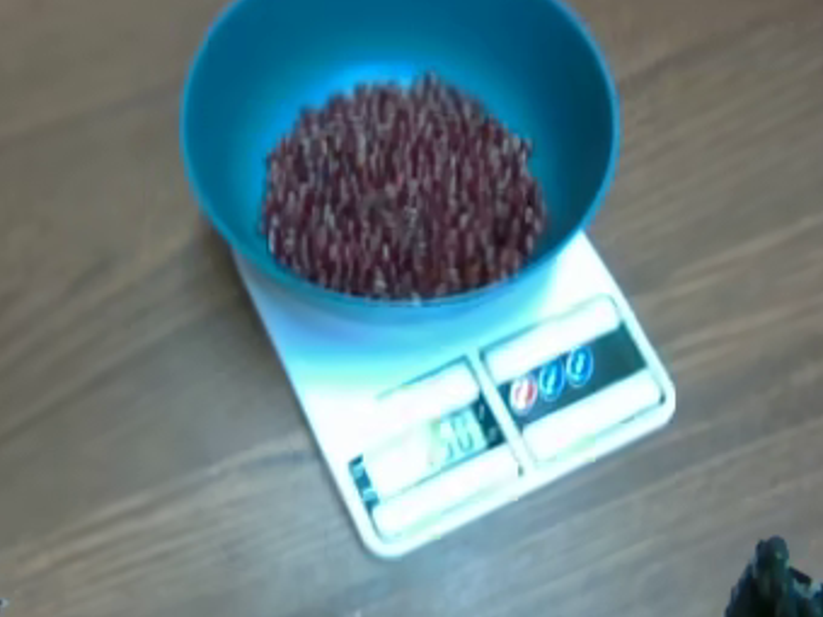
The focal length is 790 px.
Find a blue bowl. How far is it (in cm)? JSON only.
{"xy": [388, 10], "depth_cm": 35.4}
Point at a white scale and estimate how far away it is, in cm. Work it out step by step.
Pixel: (468, 402)
Endpoints: (305, 414), (609, 271)
Apparent size = sqrt((609 - 305)**2 + (414 - 271)**2) = 336 px
Physical size ~ 15.4 cm
Depth = focal length * physical size / apparent size = 790 * 15.4 / 336 = 36.2 cm
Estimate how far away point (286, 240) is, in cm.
34.0
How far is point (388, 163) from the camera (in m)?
0.350
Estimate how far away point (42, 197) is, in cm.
40.6
